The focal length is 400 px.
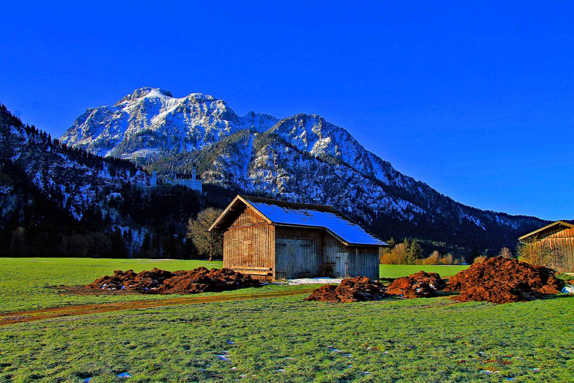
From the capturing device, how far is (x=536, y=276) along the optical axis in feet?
60.8

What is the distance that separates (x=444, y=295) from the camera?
18547mm

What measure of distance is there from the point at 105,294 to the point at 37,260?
137 feet

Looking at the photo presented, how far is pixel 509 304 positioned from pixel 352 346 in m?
10.4

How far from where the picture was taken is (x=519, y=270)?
18.7 meters

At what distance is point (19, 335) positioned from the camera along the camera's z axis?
29.6ft

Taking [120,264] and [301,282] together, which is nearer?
[301,282]

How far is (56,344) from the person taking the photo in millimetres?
8008

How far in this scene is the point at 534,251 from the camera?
126 feet

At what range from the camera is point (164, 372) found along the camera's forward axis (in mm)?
6164

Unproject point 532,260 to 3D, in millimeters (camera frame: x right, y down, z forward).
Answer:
(23050, 6431, 37531)

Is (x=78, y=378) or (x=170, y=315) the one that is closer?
(x=78, y=378)

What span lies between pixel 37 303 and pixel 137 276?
800cm

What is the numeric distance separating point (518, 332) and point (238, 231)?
2370 cm

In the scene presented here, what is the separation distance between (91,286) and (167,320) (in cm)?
1285

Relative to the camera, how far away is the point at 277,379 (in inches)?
231

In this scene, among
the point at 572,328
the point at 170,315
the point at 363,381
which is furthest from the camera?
the point at 170,315

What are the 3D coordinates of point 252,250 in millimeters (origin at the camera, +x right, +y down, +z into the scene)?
(-2555, 4390, 29594)

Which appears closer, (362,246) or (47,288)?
(47,288)

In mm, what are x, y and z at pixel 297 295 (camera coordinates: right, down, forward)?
(466, 4817, 18469)

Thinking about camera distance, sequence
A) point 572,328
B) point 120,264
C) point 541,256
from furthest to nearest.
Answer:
point 120,264 > point 541,256 > point 572,328

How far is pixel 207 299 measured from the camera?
676 inches

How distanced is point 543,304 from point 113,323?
14.9 metres
